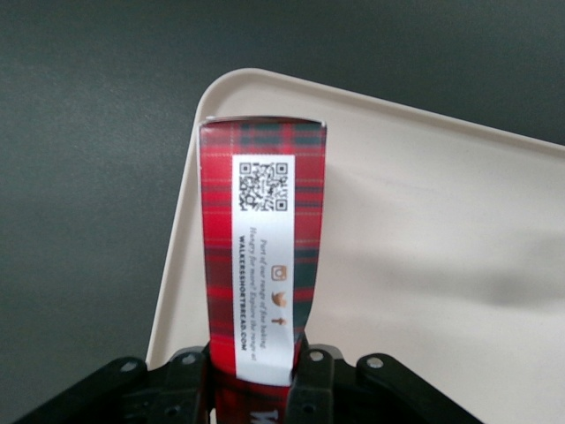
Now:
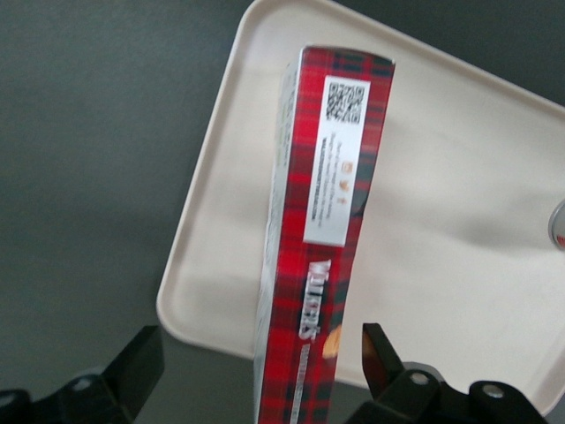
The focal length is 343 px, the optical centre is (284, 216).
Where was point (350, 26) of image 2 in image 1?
[310, 96]
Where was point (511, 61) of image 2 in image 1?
[485, 106]
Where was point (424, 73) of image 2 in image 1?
[397, 130]
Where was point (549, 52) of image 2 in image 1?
[521, 93]
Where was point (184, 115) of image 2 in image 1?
[150, 208]
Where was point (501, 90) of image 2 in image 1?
[483, 135]
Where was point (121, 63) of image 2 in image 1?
[80, 165]
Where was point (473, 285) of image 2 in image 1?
[510, 355]
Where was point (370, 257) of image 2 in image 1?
[379, 338]
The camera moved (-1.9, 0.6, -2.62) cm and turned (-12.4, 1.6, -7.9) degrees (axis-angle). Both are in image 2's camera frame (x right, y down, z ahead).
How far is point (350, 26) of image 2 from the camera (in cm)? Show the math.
Same point in image 1: (310, 96)
Lens distortion: small
Corrected for the turn = (310, 96) rotated by (12.4, -1.6, 7.9) degrees = (326, 10)
Disparity in x = 326 - 350 = -24 px
Pixels from centre = 326 - 284 = 42 px
Depth = (focal length * move right - pixels from centre * move ahead) / disparity = (343 * (-1.9) - 42 * (-2.62)) / (-24) = (-651.7 - (-110.04)) / (-24) = -541.66 / (-24) = 22.6 cm
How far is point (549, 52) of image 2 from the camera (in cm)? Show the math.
Same point in image 1: (521, 93)
Lens distortion: small
Corrected for the turn = (521, 93) rotated by (12.4, -1.6, 7.9) degrees = (550, 42)
Disparity in y = 42 - 52 = -10 px
Pixels from centre = 42 - 216 = -174 px
Depth = (focal length * move down - pixels from centre * move ahead) / disparity = (343 * 0.6 - (-174) * (-2.62)) / (-10) = (205.8 - 455.88) / (-10) = -250.08 / (-10) = 25.0 cm
